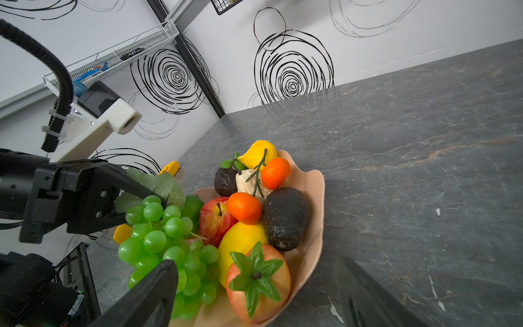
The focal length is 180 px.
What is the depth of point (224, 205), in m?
0.274
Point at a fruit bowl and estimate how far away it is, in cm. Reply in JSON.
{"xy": [216, 315], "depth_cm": 19.2}
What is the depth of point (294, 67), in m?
0.638
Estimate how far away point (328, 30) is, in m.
0.518
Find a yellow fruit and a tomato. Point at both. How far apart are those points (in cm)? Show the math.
Yellow fruit: at (240, 239), depth ≈ 22.0 cm
Tomato: at (276, 172), depth ≈ 22.4 cm
Offset in the image plane ≈ 8.7 cm
Depth offset = 22.4 - 22.0 = 0.4 cm
Straight-line distance = sqrt(offset in the image plane^2 + depth offset^2) = sqrt(8.7^2 + 0.4^2) = 8.7 cm
